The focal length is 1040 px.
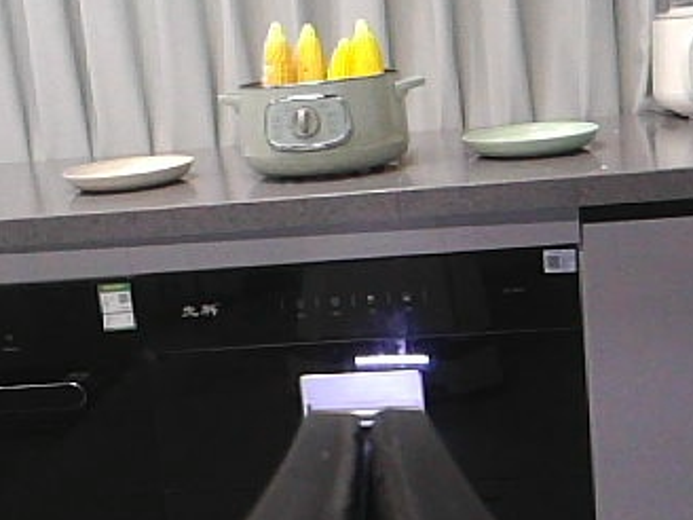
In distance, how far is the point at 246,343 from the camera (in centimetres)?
139.9

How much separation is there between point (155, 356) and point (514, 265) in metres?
0.494

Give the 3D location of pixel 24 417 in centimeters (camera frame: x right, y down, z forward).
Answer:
(-44.2, 21.6, 146.2)

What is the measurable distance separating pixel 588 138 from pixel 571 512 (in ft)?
1.674

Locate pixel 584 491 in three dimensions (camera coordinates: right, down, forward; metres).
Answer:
(0.313, 0.305, 1.391)

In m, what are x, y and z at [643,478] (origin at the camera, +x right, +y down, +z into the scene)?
(0.386, 0.285, 1.371)

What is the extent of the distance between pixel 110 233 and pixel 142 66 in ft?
2.315

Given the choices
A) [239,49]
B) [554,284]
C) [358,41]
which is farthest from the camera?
[239,49]

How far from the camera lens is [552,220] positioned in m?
1.304

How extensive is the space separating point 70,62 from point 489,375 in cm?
108.2

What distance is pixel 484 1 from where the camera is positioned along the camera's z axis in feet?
6.104

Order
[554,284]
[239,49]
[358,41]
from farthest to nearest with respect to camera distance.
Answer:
[239,49], [358,41], [554,284]

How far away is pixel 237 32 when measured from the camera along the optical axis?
75.15 inches

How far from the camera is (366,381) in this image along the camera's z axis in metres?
1.392

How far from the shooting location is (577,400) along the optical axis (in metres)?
1.361

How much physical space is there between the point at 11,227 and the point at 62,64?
0.688 metres

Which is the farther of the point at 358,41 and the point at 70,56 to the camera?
the point at 70,56

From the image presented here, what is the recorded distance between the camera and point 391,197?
4.303 feet

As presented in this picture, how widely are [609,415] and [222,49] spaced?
1.002m

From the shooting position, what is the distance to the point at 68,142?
2.026 meters

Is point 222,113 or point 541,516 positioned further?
point 222,113

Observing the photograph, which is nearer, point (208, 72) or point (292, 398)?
point (292, 398)

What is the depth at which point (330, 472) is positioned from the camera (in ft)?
0.326
